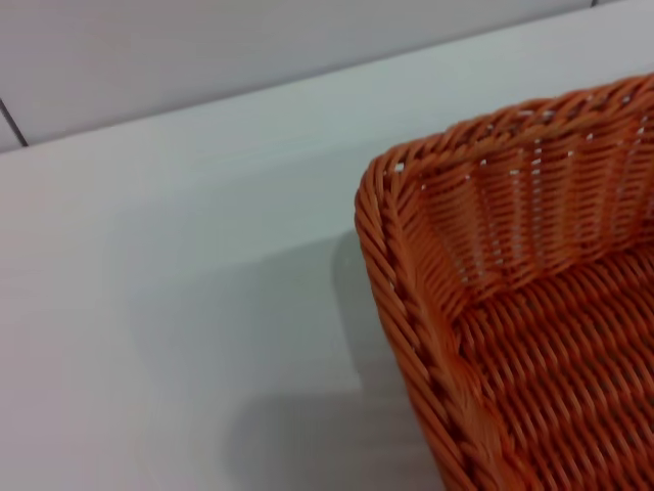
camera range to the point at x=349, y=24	0.422 m
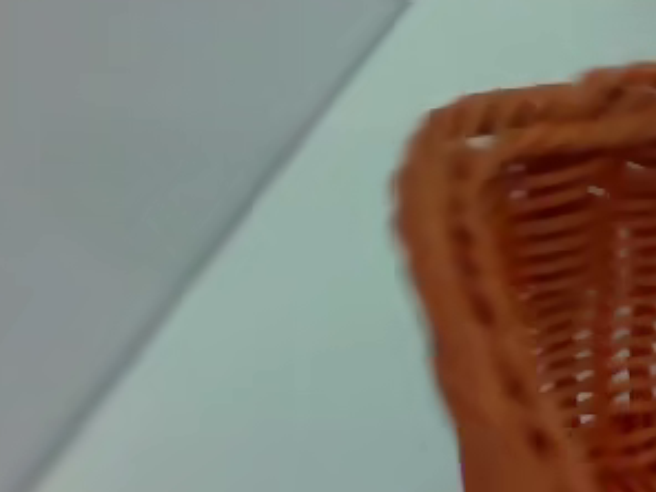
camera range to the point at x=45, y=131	0.446 m
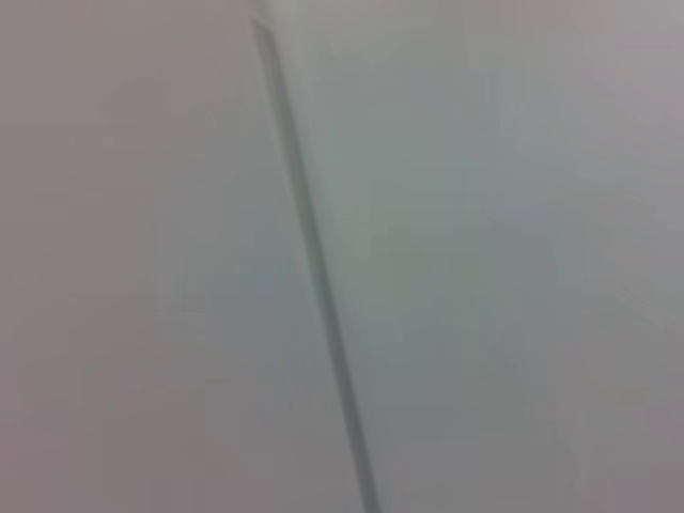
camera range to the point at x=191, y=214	0.392 m
